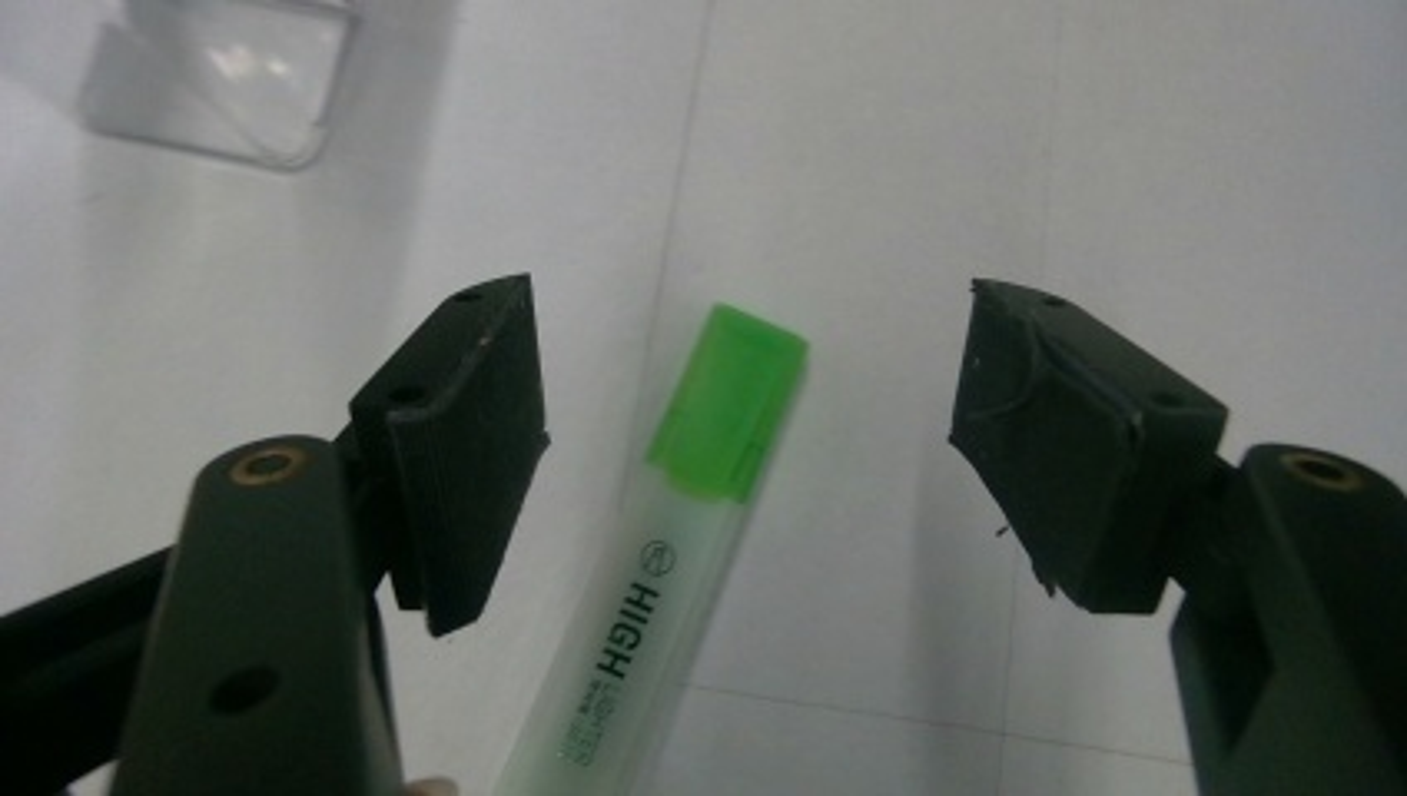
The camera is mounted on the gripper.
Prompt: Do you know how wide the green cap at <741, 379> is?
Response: 1 in

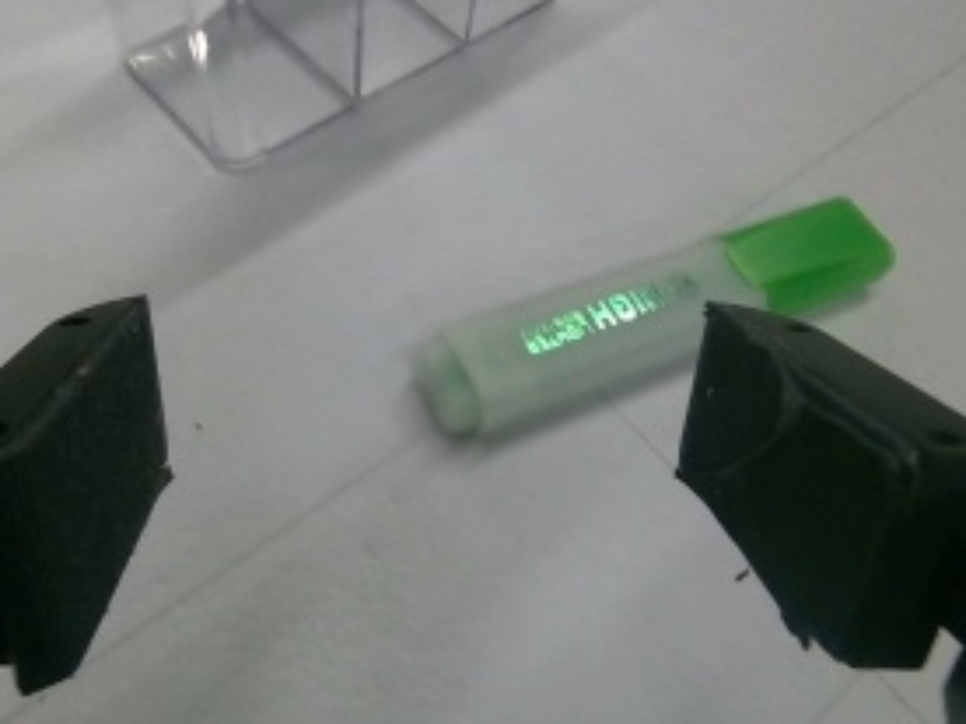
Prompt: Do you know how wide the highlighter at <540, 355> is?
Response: 1 in

